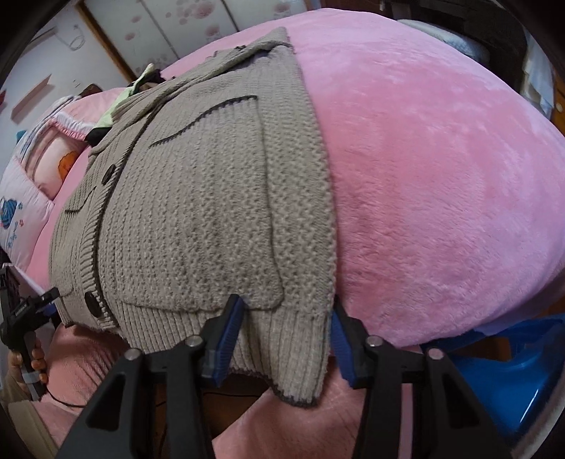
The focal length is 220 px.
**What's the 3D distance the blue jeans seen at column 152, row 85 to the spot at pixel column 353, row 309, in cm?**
Not found.

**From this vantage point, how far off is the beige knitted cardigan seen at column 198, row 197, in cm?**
12.3

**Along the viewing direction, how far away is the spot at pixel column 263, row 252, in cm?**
10.4

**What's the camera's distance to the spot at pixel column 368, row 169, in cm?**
10.3

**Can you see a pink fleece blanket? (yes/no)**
Yes.

